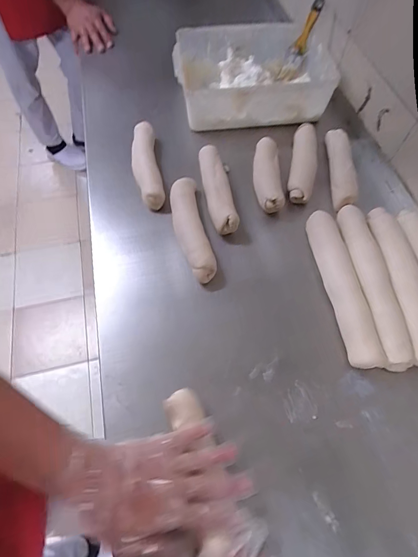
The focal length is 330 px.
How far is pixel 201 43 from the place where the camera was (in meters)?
0.82

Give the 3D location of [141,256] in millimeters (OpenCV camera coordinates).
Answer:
(-121, -40, 593)

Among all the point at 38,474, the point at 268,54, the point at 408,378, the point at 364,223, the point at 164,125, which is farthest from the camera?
the point at 268,54

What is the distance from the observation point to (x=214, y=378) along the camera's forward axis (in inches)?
19.18

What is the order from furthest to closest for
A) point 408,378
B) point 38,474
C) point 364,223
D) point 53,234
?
point 53,234, point 364,223, point 408,378, point 38,474

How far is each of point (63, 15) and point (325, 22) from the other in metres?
0.88

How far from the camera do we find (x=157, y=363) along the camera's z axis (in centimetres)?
50.3

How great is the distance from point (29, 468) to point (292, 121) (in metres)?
0.81

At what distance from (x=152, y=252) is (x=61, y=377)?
1006mm

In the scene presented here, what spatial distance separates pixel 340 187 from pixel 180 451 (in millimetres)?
551

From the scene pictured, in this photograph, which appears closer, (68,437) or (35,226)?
(68,437)

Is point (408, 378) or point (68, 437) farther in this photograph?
point (408, 378)

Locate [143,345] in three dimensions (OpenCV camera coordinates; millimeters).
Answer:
(-104, 106, 525)

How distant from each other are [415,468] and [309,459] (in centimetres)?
14.4

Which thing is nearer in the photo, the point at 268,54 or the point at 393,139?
the point at 393,139

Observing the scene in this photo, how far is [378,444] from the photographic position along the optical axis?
0.46m

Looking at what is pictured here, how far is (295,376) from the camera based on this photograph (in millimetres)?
494

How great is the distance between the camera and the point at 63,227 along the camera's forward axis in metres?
1.66

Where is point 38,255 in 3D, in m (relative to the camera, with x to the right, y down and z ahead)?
(-0.837, -0.112, 1.630)

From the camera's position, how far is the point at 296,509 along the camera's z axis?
0.41 meters

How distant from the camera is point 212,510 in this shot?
37.1 centimetres

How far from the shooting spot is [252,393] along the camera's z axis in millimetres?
481

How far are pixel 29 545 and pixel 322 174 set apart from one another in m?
0.81
